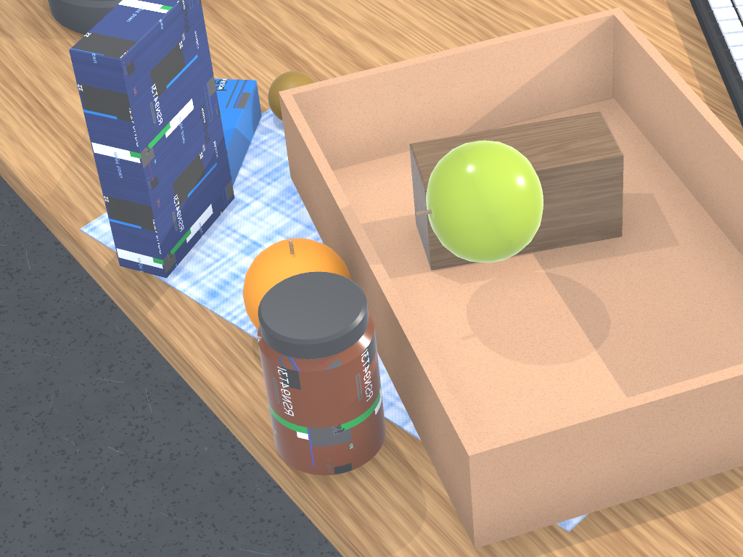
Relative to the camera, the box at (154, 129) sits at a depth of 1.07 metres.
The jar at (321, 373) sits 0.92 metres from the camera.
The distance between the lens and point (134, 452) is 2.11 metres.
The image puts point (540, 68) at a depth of 1.21 metres.
